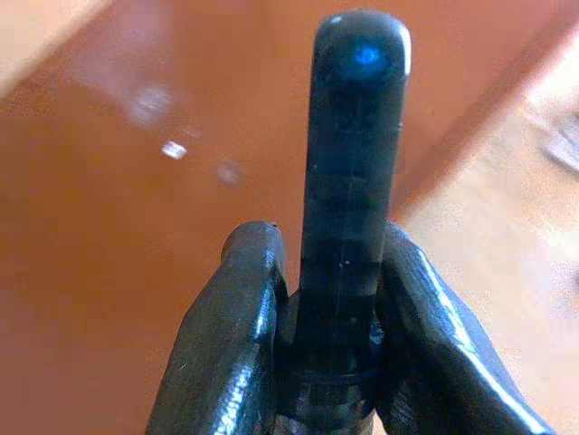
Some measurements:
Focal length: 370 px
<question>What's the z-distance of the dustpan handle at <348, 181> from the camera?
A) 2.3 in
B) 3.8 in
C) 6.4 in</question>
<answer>A</answer>
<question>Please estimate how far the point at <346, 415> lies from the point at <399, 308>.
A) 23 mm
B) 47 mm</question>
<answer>A</answer>
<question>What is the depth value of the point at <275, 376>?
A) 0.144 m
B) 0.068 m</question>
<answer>B</answer>
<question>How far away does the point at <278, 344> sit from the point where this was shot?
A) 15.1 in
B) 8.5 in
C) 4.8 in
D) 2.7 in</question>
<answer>D</answer>
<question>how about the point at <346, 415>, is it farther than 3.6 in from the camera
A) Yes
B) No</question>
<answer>B</answer>
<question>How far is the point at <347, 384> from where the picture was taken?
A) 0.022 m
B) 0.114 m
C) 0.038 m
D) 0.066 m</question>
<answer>D</answer>
